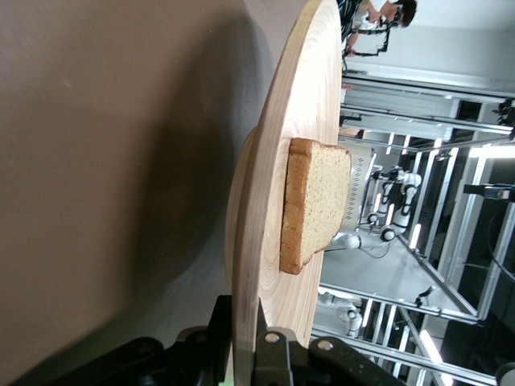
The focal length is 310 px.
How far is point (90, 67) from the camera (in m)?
0.091
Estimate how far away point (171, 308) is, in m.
0.181
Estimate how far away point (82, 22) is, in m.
0.086
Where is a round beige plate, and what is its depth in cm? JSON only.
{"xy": [301, 108], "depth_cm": 20.1}
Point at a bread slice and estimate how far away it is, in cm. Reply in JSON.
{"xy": [319, 166], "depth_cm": 18.7}
